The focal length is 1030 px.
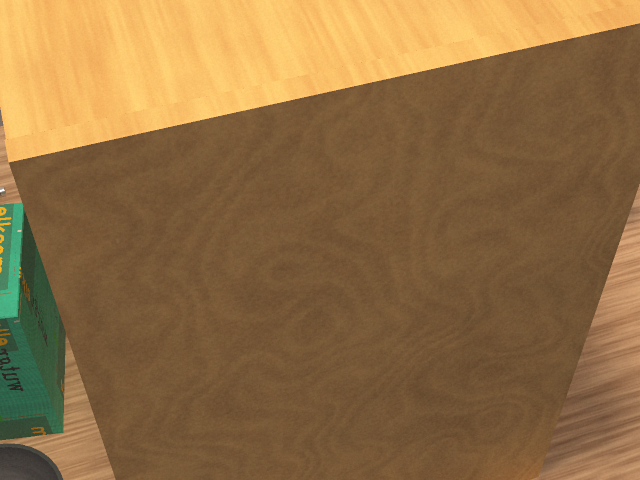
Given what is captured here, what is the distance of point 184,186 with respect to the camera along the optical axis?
41.5 centimetres

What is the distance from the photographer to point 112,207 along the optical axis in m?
0.411

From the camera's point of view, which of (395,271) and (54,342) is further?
(54,342)

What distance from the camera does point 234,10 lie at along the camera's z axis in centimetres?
43.5

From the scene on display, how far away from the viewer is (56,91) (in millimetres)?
402

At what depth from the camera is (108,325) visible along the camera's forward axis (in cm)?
46.6

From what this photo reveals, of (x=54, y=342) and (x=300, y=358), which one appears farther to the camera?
(x=54, y=342)

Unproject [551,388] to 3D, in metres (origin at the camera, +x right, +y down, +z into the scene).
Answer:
(0.148, 0.095, 0.656)

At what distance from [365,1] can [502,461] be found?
0.394 metres

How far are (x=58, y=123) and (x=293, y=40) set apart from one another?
0.101 m

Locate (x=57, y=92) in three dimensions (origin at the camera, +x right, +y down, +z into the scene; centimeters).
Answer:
(-10.3, -5.8, 40.2)

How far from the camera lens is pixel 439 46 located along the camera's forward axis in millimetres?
418

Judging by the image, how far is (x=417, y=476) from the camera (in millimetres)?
692

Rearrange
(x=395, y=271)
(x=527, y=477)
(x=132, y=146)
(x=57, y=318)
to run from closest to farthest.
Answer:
(x=132, y=146) → (x=395, y=271) → (x=527, y=477) → (x=57, y=318)

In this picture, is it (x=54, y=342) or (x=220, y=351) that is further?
(x=54, y=342)

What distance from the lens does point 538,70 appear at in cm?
43.0

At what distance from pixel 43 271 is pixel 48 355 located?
0.210ft

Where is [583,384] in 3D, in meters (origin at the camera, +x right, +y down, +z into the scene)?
(0.208, 0.114, 0.810)

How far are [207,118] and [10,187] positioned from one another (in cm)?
60.8

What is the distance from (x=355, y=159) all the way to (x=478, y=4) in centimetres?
8.4

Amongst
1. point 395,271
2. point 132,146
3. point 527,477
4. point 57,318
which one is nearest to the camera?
point 132,146

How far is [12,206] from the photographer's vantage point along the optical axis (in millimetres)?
728

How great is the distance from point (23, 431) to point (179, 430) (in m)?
0.270
